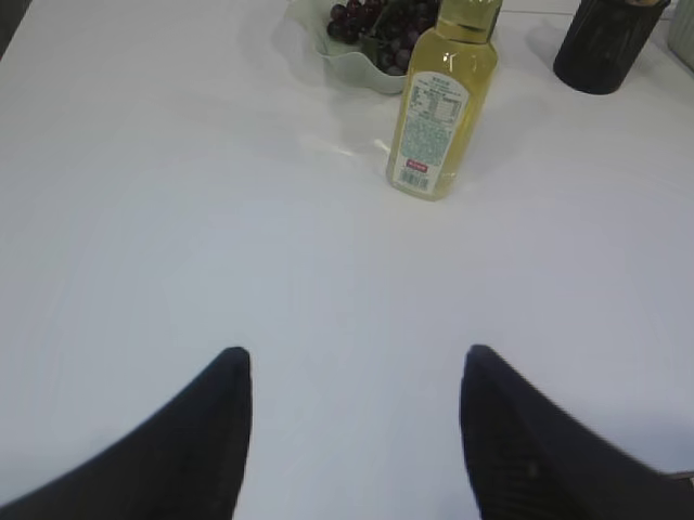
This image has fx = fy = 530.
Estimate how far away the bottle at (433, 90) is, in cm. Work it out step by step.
Actual size ≈ 5.6 cm
Edge pixels: (407, 82), (481, 105)
Size in the image = √((481 - 407)² + (105 - 82)²) = 77 px
Depth = focal length × actual size / size in the image = 530 × 5.6 / 77 = 38.5 cm
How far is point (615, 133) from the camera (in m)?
0.548
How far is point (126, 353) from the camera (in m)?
0.357
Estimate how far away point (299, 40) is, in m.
0.598
